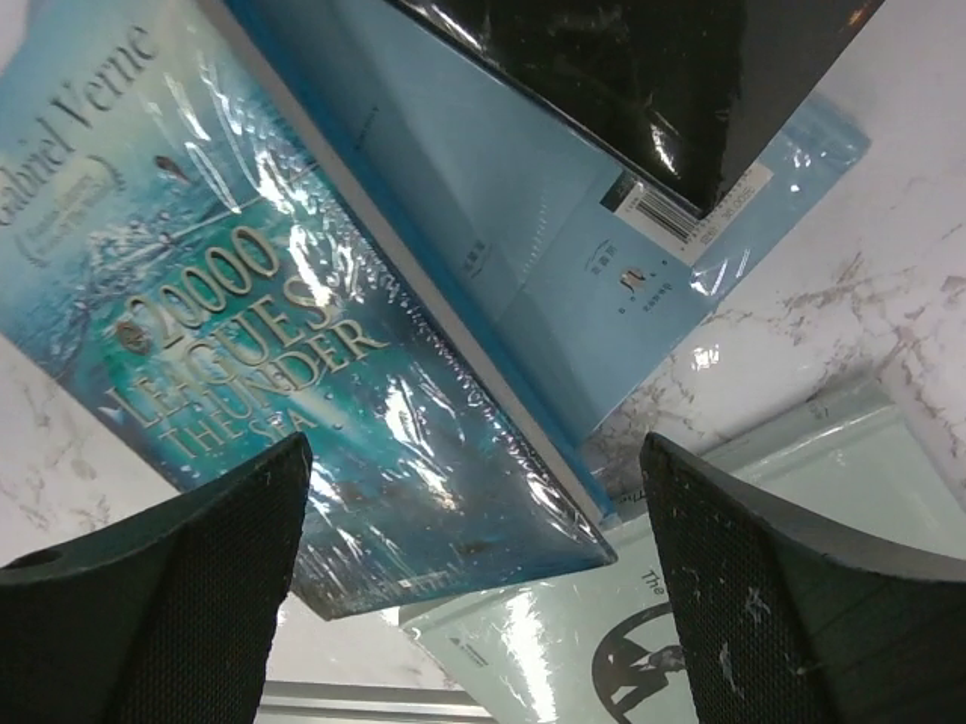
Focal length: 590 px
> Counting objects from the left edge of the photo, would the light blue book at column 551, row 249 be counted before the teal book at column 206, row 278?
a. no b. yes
a.
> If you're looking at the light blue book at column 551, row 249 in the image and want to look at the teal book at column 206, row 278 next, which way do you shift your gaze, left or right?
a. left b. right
a.
